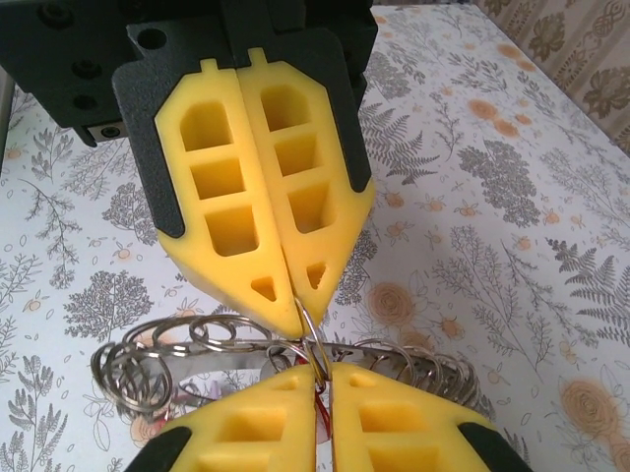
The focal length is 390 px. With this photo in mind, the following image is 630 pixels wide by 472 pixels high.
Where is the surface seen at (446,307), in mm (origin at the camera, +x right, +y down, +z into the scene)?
(112, 62, 334)

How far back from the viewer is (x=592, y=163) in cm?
47.4

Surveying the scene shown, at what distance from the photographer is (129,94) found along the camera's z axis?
82 millimetres

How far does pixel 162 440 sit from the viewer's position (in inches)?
2.37

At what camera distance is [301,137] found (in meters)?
0.091

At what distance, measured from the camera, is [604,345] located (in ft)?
1.091

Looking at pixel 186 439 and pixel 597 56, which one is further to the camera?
pixel 597 56

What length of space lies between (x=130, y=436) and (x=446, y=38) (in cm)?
65.6

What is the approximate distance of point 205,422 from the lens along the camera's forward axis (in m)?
0.065

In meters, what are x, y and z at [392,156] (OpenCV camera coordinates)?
(0.084, -0.089, 0.432)

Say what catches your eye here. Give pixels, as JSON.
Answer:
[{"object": "keyring", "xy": [212, 334]}]

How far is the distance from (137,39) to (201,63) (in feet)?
0.050

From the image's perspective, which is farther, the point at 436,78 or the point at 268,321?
the point at 436,78

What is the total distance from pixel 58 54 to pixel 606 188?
54.2 centimetres

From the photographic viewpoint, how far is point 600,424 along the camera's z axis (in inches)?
11.57

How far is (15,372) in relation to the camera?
26.2 centimetres

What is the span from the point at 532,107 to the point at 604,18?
0.158 metres

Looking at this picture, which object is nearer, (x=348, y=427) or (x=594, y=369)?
(x=348, y=427)
